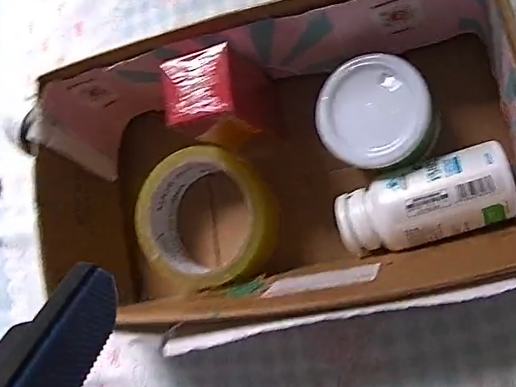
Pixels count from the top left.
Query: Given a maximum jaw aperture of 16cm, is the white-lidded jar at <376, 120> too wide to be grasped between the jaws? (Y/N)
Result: N
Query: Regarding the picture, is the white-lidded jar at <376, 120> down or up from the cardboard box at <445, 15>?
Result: Down
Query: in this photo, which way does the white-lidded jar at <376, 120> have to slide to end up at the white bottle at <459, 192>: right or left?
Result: Right
